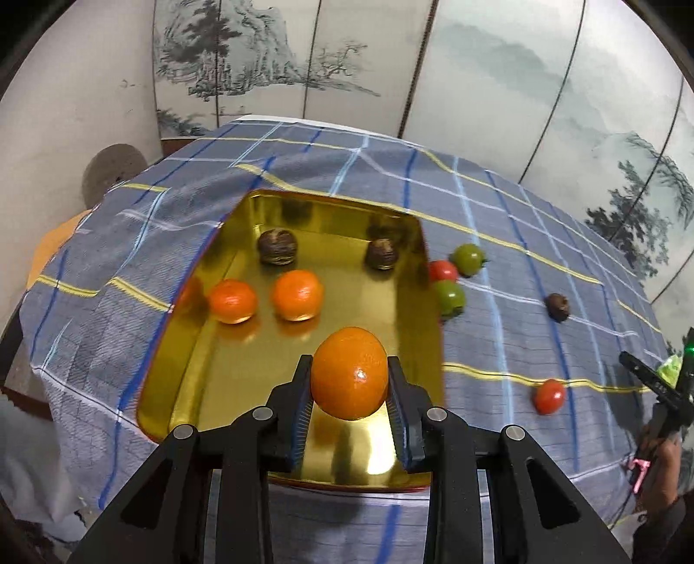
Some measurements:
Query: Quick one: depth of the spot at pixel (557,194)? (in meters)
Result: approximately 0.740 m
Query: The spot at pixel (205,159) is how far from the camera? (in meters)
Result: approximately 0.376 m
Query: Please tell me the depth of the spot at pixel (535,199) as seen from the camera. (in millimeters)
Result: approximately 519 mm
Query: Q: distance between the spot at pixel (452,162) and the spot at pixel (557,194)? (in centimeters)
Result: approximately 64.0 cm
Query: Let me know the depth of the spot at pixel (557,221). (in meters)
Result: approximately 0.477 m
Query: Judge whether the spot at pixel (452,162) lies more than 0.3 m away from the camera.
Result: yes
